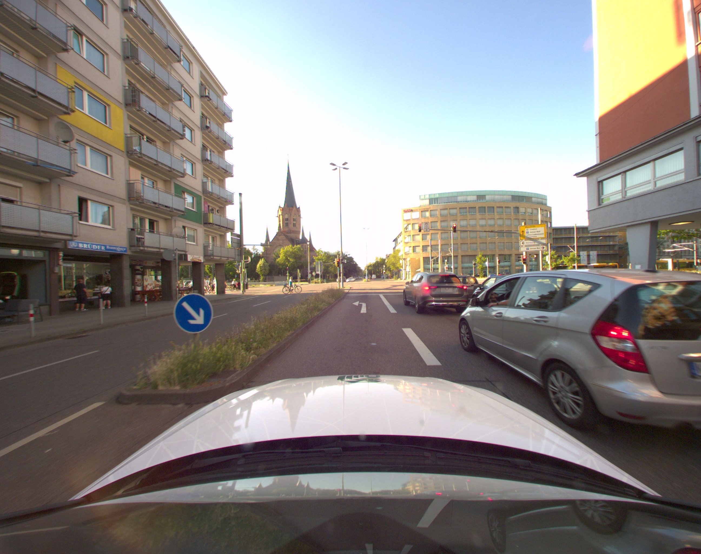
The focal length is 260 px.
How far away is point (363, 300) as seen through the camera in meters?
16.2

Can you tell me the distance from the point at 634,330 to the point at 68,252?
20.8 m

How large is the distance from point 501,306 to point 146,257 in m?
20.9

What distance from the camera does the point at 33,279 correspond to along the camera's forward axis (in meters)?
11.9

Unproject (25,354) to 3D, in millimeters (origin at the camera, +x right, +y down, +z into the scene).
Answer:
(-7954, 1884, 6320)

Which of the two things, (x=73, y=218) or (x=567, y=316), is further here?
(x=73, y=218)

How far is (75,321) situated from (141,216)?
918 centimetres

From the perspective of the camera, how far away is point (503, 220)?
77759 millimetres

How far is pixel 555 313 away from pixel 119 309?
62.3 ft

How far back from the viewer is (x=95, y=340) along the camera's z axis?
765 centimetres

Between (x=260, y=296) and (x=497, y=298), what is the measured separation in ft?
73.8

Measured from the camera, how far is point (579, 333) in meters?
2.55

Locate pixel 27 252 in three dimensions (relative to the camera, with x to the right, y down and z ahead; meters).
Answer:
(-14.18, -0.98, 11.36)

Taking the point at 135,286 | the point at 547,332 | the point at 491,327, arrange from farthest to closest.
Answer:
the point at 135,286
the point at 491,327
the point at 547,332

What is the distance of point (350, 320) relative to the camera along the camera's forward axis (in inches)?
347

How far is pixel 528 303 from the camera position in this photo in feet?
12.1

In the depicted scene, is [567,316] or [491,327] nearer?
[567,316]

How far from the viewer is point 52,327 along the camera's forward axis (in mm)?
9354

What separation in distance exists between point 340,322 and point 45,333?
9295 mm

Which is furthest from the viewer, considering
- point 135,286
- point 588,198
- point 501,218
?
point 501,218

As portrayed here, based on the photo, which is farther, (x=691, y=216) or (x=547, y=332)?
(x=691, y=216)

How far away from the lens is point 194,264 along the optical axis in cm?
2282

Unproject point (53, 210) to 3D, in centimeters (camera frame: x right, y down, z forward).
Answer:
(-1379, -292, 1199)
